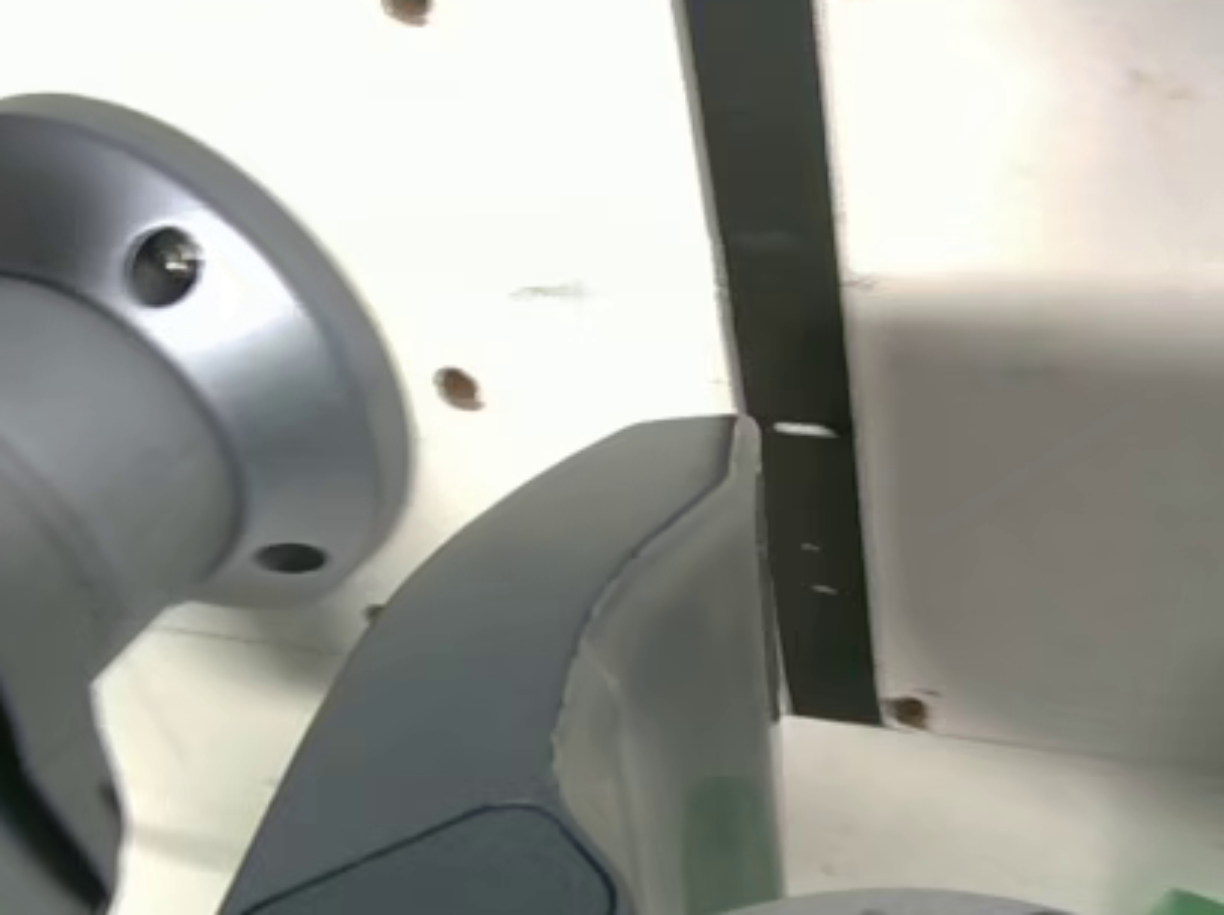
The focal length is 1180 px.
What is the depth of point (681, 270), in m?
0.183
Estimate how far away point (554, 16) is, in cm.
16.4
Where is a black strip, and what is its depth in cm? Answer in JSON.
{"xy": [781, 264], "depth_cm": 17.8}
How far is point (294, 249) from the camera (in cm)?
19.6
